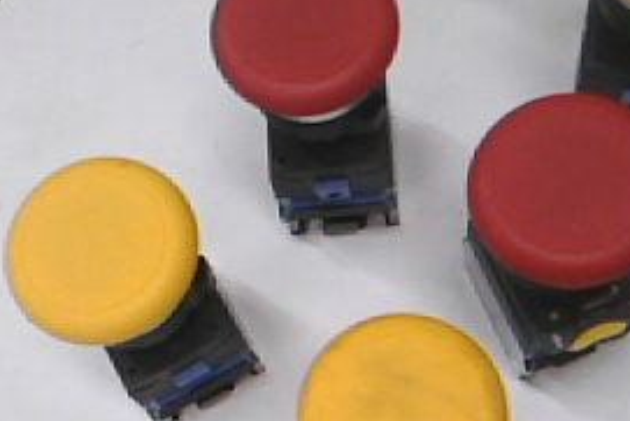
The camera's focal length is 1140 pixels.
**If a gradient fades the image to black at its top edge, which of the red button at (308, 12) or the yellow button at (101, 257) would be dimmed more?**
The red button.

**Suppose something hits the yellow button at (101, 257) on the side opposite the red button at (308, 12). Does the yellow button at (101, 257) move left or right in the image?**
Right.

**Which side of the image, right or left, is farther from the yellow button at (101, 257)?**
Right.

